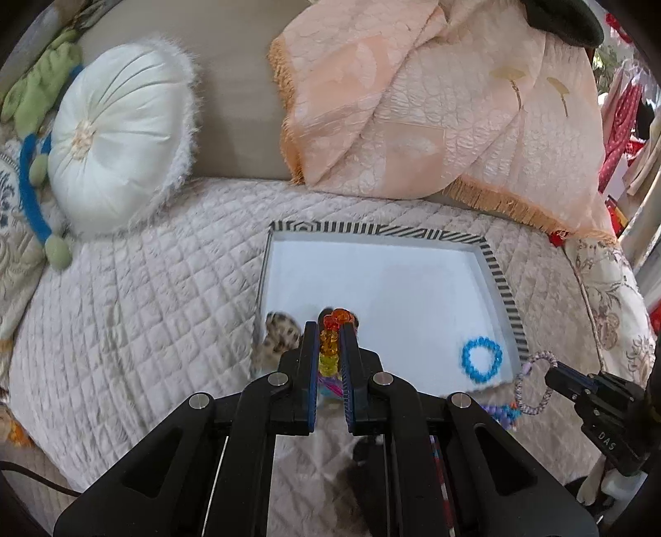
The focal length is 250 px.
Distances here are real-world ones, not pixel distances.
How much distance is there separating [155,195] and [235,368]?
0.295 meters

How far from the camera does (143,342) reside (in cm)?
24.8

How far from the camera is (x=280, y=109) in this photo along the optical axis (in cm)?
37.3

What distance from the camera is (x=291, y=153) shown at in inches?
15.03

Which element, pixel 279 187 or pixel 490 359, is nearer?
pixel 490 359

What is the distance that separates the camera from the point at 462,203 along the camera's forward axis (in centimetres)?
43.8

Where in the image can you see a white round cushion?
(120, 148)

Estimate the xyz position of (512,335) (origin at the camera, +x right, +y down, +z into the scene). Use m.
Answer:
(0.251, 0.088, 0.271)

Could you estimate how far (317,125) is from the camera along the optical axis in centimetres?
33.9

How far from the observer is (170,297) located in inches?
11.44

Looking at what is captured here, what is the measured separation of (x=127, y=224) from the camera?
327 mm

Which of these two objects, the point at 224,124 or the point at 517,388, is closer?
the point at 517,388

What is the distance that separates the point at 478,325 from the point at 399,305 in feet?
0.390

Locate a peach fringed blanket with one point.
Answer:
(433,103)

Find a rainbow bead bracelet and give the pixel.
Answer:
[330,342]

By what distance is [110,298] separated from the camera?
273 mm

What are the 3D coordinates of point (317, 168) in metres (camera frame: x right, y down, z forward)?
(-0.015, -0.175, 0.412)

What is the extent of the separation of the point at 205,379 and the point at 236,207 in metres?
0.280

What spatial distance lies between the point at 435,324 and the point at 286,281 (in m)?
0.194

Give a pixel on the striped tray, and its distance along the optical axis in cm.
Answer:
[502,281], 30.6 cm
